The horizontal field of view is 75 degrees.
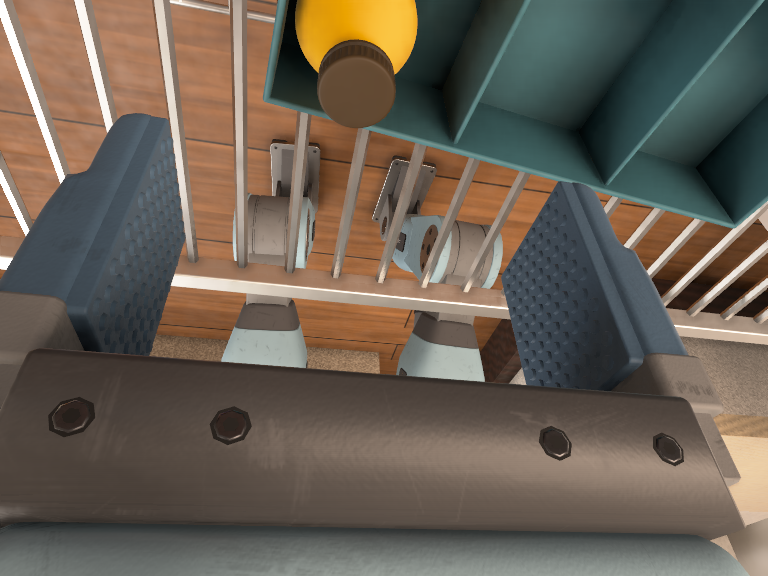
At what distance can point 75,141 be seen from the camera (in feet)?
4.092

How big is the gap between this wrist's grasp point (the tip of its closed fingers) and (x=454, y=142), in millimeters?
118

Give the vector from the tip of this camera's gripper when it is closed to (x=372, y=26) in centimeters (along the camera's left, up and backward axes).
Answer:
(-0.1, 7.0, -4.2)

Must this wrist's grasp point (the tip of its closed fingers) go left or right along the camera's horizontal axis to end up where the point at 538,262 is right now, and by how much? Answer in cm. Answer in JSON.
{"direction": "right", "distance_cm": 4.5}

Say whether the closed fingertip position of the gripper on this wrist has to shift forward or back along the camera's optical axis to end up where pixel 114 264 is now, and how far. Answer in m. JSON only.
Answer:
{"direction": "back", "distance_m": 0.047}

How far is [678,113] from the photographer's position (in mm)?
278

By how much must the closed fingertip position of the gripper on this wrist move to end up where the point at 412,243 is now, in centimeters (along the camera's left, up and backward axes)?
(-6.4, 7.1, -89.4)

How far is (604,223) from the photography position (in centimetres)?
11.5

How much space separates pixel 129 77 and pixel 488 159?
1162 millimetres

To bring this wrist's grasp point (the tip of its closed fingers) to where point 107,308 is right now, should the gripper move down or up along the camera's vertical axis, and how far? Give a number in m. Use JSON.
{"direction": "down", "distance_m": 0.023}

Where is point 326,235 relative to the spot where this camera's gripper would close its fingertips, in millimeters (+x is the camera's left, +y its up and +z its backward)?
(171, 141, -1400)

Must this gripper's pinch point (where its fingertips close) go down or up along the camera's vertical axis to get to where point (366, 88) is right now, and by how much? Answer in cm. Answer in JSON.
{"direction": "up", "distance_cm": 4.5}

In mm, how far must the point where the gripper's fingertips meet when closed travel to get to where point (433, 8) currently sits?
151

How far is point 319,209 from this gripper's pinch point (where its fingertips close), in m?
1.347

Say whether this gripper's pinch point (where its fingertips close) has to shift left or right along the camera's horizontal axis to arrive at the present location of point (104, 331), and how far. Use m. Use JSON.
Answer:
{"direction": "left", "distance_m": 0.041}

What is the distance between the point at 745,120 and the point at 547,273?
9.56 inches

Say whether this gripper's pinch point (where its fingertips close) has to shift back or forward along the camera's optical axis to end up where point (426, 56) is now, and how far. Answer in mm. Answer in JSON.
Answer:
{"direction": "forward", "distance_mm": 118}

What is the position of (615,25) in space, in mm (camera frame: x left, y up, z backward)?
(-111, 126, -240)

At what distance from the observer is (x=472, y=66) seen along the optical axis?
224 millimetres

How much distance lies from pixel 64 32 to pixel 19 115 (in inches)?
10.76
